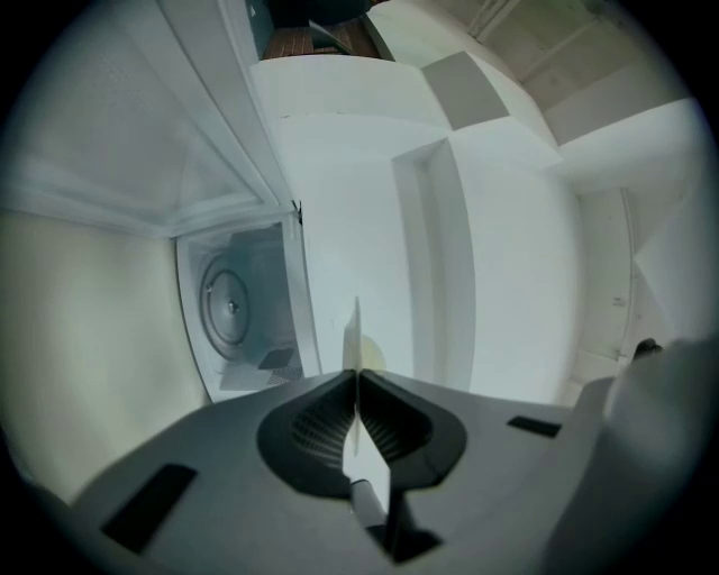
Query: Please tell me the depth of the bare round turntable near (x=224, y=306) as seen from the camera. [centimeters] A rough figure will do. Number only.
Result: 31
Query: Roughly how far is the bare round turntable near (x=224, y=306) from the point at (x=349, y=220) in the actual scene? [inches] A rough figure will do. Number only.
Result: 17
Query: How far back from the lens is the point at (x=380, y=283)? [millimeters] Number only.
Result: 574
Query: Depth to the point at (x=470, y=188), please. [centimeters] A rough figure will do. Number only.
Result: 45
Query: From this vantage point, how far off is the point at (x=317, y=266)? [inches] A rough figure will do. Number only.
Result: 21
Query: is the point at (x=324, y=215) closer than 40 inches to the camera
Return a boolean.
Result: True
